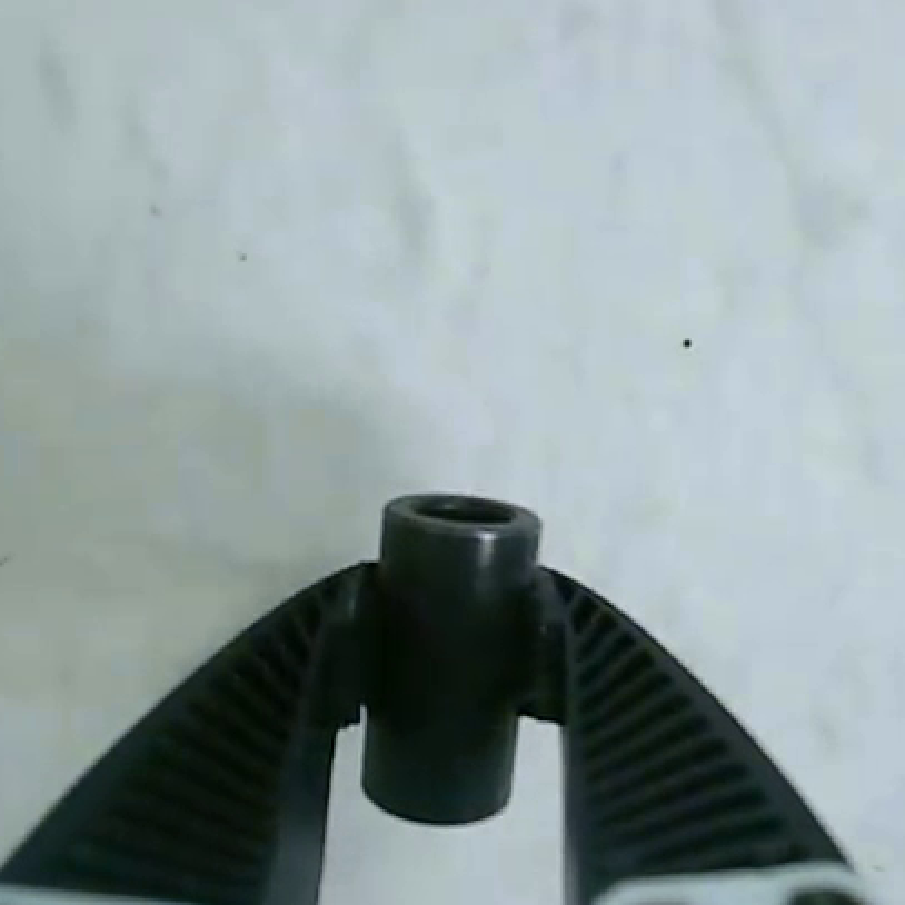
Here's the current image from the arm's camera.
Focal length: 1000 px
Question: I need the width of the black sleeve @ (x=456, y=659).
Answer: 2.1 cm

Question: Report the depth value at the black sleeve @ (x=456, y=659).
Answer: 11.9 cm

